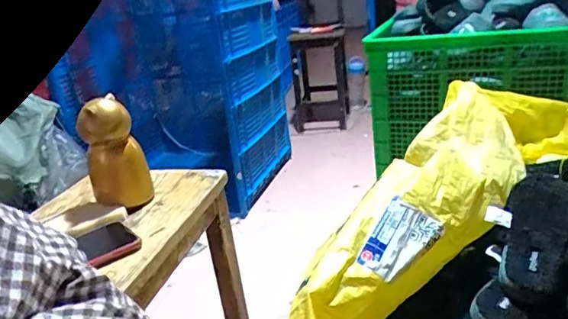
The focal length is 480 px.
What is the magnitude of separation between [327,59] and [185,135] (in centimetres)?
103.5

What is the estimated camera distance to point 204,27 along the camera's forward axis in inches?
68.36

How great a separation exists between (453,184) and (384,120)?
0.69 m

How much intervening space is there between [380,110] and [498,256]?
0.75 metres

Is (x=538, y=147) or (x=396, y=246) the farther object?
(x=538, y=147)

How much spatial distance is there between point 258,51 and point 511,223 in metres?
1.22

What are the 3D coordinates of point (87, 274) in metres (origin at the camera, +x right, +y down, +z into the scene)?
(-0.125, 0.073, 0.304)

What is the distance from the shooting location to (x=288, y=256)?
1712 mm

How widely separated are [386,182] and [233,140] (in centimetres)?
85.2

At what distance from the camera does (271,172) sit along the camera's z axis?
193.2 centimetres

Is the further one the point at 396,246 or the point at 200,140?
the point at 200,140

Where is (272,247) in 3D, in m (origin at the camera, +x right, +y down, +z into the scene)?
(-0.039, 0.313, 1.697)

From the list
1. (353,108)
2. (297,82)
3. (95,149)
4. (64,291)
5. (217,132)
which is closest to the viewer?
(64,291)

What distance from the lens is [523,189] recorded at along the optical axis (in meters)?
0.80

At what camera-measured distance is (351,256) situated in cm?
68.4

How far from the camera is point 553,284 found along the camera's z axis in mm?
734

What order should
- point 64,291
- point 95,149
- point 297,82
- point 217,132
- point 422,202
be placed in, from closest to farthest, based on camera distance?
point 64,291 < point 95,149 < point 422,202 < point 217,132 < point 297,82

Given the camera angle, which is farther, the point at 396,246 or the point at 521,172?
the point at 521,172

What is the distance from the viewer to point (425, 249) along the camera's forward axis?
72.4cm

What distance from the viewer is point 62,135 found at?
5.249ft

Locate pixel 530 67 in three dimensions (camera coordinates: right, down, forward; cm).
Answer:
(59.7, -22.3, 115.8)

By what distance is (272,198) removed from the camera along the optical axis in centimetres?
180.1

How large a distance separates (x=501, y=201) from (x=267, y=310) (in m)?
1.05
